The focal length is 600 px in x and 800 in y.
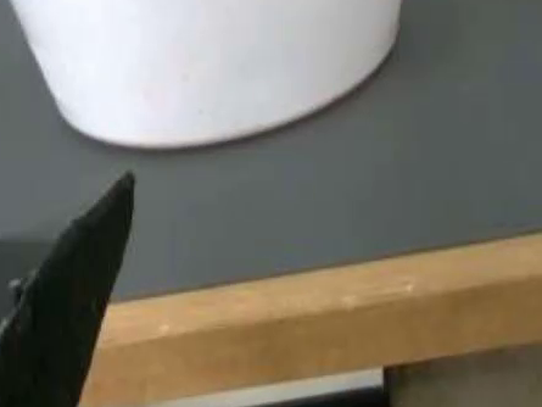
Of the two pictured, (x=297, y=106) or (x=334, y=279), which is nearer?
(x=334, y=279)

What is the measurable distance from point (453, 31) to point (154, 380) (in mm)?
209

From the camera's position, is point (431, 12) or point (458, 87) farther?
point (431, 12)

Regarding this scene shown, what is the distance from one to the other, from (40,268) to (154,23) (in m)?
0.145

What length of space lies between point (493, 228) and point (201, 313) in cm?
9.9

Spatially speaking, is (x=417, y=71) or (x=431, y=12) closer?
(x=417, y=71)

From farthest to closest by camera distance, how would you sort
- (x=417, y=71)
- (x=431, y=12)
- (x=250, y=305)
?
(x=431, y=12) > (x=417, y=71) > (x=250, y=305)

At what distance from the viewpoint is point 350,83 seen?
0.872 ft

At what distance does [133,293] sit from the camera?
0.202 metres

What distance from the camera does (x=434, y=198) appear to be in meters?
0.211

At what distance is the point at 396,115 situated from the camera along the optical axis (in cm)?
25.6

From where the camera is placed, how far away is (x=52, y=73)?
0.272m

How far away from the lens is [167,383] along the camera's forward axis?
19.8 centimetres

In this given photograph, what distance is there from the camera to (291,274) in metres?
0.197

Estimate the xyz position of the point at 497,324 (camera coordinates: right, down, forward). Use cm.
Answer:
(7.3, 2.9, 18.7)

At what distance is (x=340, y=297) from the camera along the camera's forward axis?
0.186m

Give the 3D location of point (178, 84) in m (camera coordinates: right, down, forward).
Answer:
(-0.037, -0.036, 0.242)

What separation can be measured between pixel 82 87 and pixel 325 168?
0.357 feet

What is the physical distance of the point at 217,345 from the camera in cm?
19.1

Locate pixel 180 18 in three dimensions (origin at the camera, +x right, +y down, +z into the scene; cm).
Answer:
(-3.3, -5.2, 22.7)

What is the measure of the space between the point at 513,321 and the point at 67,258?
142 mm

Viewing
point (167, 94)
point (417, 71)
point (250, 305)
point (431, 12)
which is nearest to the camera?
point (250, 305)

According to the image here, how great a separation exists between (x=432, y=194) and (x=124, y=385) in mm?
118
